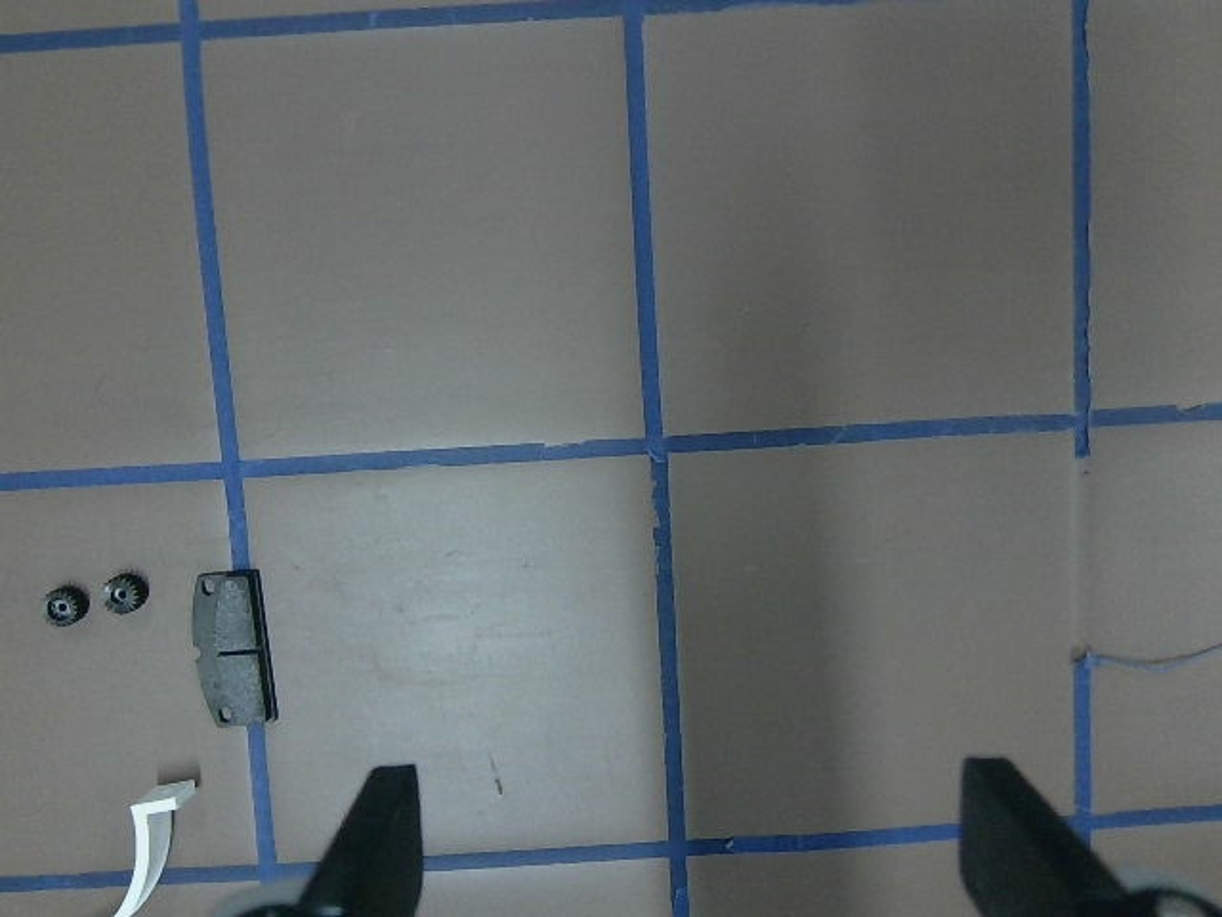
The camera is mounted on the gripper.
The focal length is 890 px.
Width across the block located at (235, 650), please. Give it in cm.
4.1
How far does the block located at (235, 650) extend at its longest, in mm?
90
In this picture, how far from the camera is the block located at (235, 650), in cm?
49.8
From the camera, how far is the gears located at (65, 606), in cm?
49.9
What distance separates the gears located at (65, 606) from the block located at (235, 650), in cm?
10.0
